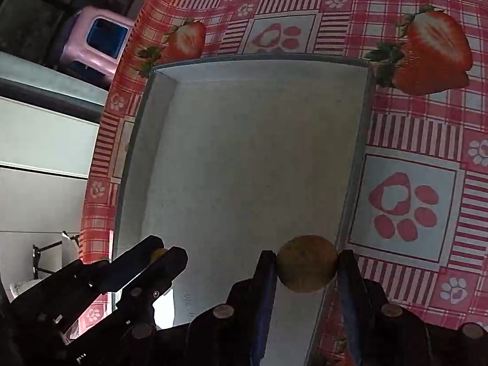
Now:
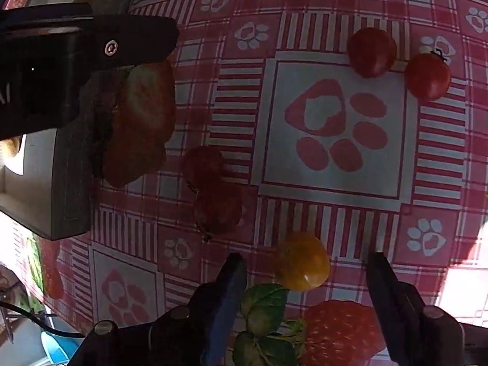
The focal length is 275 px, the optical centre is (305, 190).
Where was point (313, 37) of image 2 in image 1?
out of view
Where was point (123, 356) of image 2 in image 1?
on the gripper
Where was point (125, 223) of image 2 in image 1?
out of view
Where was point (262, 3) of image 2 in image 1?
out of view
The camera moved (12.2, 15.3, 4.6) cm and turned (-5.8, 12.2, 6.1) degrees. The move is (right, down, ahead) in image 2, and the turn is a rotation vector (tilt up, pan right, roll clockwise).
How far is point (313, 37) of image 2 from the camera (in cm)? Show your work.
Match in image 1: out of view, so can't triangulate
Depth ≈ 12.2 cm
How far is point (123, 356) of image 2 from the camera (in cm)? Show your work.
Match in image 1: it moves with the camera, so can't triangulate
Depth ≈ 5.8 cm
